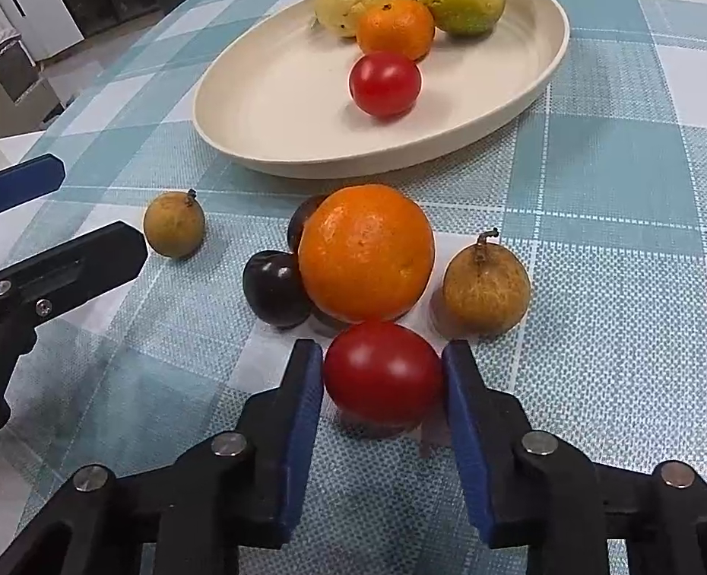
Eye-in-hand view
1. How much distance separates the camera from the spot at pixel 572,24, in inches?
9.4in
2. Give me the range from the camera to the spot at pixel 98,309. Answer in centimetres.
21.2cm
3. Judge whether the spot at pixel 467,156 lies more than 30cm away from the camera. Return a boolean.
false
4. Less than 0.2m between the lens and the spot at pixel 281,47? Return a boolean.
false
